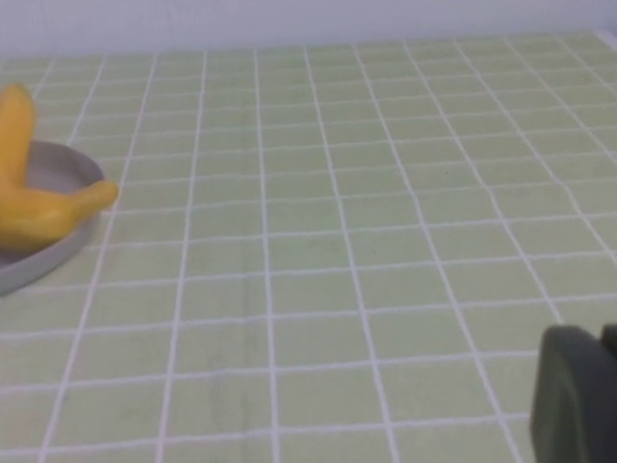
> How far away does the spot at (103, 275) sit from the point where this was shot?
449 mm.
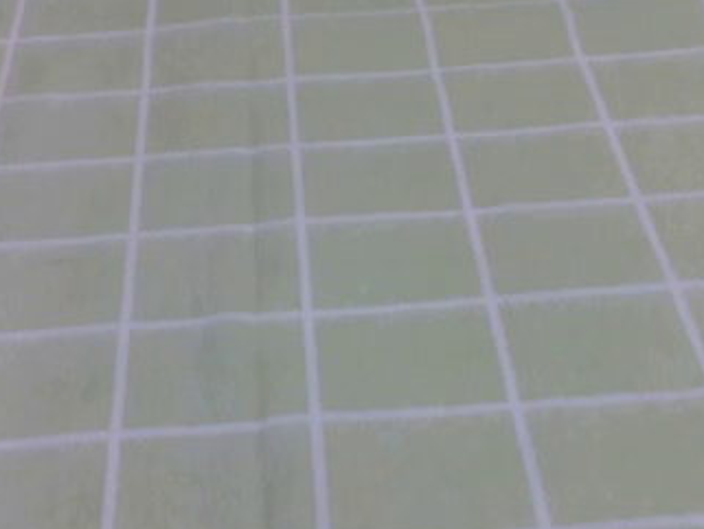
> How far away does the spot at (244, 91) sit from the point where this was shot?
459 mm.
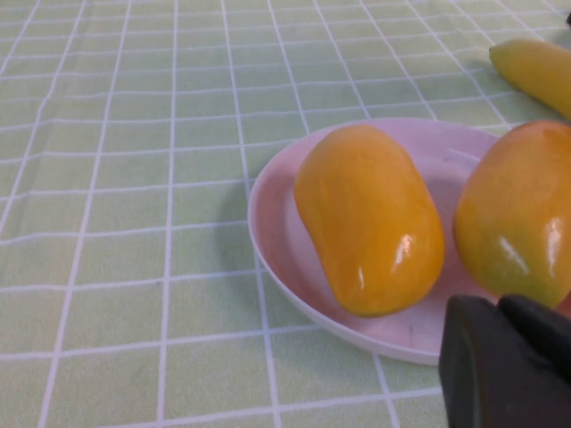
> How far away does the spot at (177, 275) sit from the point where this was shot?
286 mm.
